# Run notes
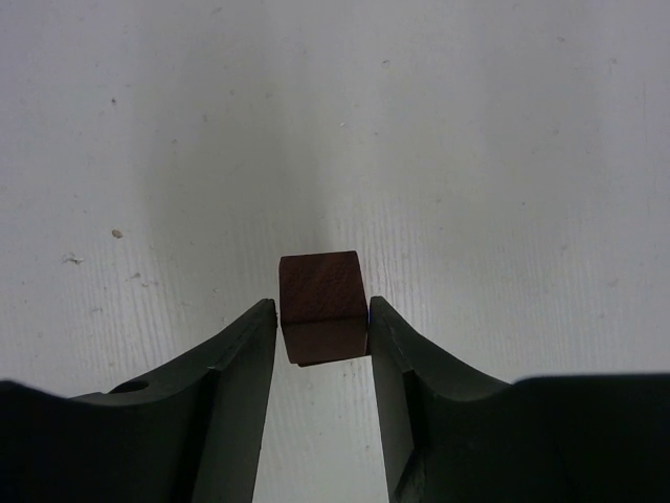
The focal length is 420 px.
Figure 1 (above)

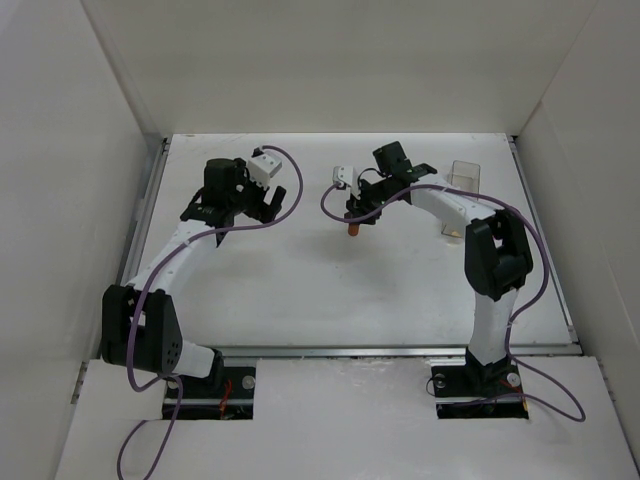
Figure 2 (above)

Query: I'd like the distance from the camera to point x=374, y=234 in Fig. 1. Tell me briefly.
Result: 23 cm.
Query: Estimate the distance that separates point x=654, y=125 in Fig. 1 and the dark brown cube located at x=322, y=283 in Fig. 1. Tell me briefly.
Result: About 22 cm, straight-line.
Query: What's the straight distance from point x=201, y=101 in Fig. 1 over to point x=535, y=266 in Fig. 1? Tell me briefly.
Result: ~21 cm
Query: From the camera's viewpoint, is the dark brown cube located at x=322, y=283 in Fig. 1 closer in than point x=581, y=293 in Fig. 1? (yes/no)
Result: yes
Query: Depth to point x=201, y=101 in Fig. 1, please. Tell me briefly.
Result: About 22 cm.
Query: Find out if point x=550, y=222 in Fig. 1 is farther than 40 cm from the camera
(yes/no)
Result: no
